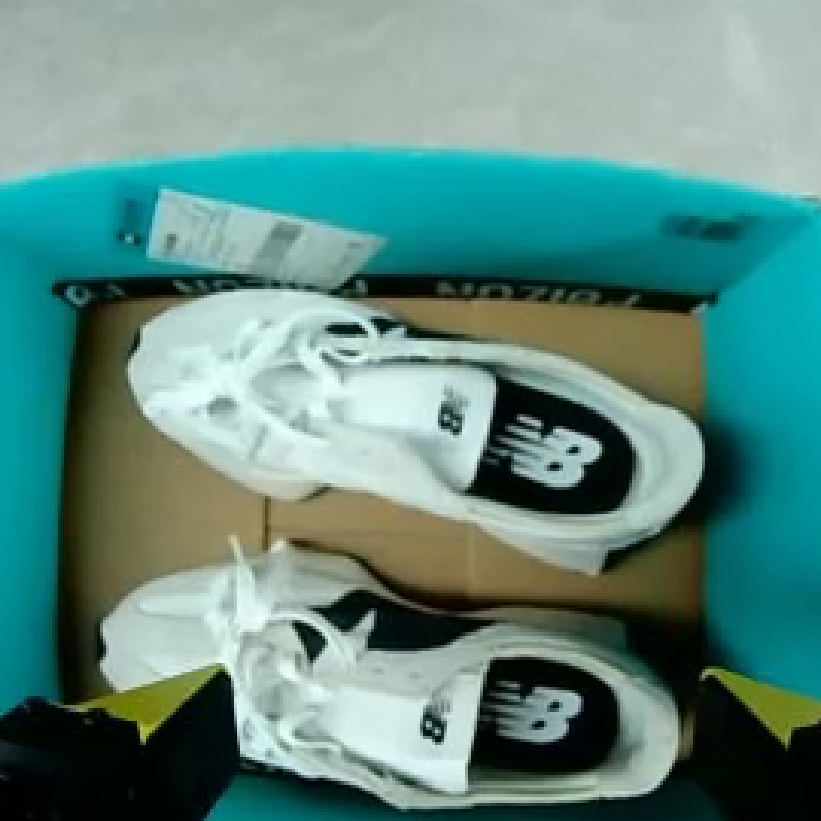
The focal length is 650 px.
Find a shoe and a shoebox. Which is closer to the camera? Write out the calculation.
Shoe: at (299, 390), depth: about 27.3 cm
Shoebox: at (44, 497), depth: about 32.3 cm
Comparison: 27.3 < 32.3
Closer: shoe
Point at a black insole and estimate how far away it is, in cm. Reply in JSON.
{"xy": [557, 457], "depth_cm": 29.1}
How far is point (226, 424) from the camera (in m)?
0.280
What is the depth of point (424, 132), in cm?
123.4
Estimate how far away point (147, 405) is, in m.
0.286
